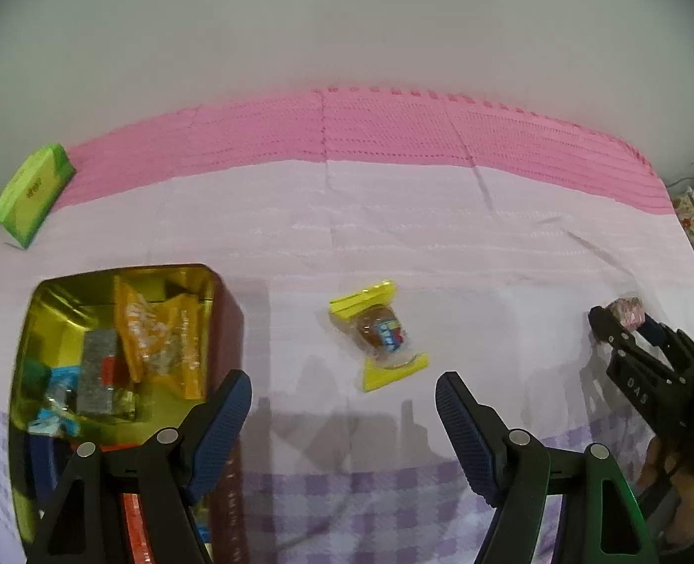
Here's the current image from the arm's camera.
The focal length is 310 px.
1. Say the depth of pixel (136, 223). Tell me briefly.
Around 23.1 cm.
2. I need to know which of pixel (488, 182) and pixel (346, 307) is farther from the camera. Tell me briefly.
Pixel (488, 182).
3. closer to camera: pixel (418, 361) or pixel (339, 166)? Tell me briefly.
Pixel (418, 361) is nearer the lens.
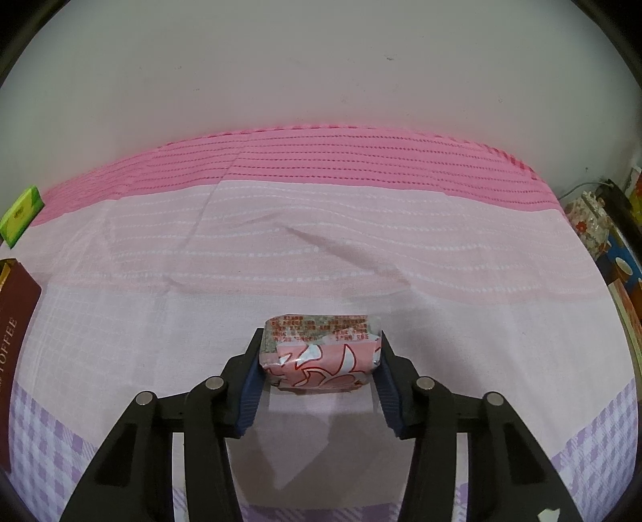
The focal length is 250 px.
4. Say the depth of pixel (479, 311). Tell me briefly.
Around 13.4 cm.
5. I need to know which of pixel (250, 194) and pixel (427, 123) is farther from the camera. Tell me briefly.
Pixel (427, 123).
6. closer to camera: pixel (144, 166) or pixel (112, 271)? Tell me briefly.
Pixel (112, 271) is nearer the lens.
